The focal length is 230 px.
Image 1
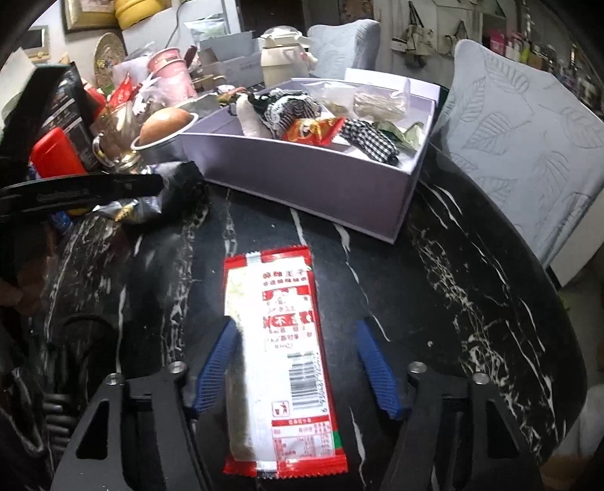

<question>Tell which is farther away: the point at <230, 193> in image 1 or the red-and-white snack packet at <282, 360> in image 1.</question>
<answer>The point at <230, 193> in image 1 is more distant.</answer>
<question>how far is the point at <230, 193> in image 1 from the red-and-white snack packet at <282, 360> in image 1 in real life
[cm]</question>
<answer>approx 16.3 centimeters</answer>
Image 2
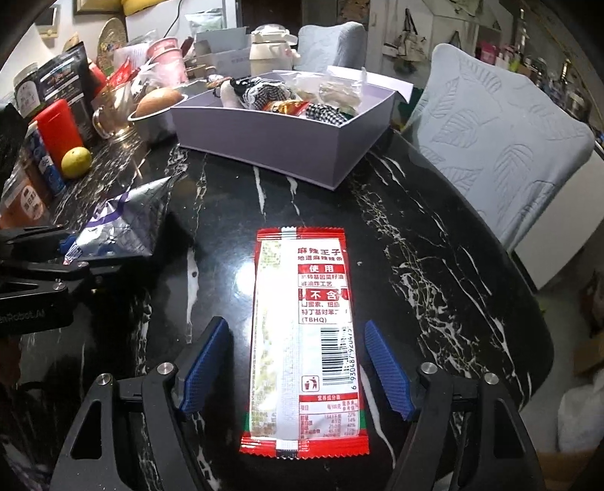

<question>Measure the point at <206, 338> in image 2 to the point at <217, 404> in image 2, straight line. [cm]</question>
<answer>Looks like 3.9 centimeters.</answer>
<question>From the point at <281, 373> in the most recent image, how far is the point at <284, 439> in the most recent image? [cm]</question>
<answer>The distance is about 3.3 centimeters.</answer>
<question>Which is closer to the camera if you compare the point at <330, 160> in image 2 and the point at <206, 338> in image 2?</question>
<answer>That's the point at <206, 338> in image 2.</answer>
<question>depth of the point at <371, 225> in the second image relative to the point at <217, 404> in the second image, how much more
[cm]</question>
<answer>Something like 7.9 centimeters.</answer>
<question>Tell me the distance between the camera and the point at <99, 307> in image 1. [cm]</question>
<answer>Around 14.3 centimeters.</answer>
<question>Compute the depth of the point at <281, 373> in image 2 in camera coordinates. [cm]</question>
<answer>9.8 centimeters.</answer>
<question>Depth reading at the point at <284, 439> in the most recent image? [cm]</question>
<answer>Estimated at 7.8 centimeters.</answer>
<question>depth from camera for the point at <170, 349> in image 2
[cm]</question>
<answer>The depth is 11.0 centimeters.</answer>
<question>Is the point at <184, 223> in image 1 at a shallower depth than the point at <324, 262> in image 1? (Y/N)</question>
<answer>N</answer>
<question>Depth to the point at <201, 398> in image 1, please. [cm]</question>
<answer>About 6.0 centimeters.</answer>
